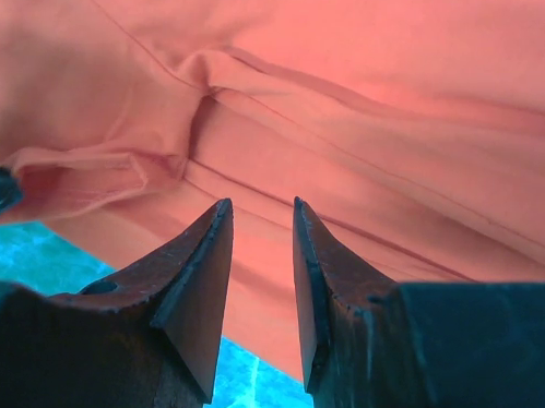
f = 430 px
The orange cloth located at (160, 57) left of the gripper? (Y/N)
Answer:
Y.
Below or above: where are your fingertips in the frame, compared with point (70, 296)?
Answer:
Above.
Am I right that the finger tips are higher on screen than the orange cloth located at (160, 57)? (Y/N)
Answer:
N.
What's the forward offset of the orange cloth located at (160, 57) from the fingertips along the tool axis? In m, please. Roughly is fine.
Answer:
~0.10 m.
